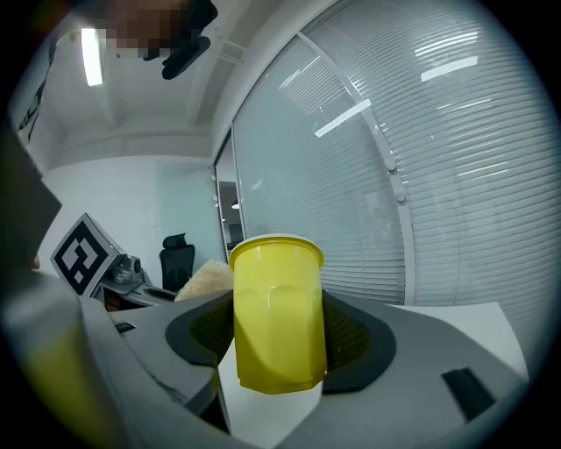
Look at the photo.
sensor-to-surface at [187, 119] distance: 1.8 m
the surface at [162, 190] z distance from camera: 1.5 m
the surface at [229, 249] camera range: 1.9 m
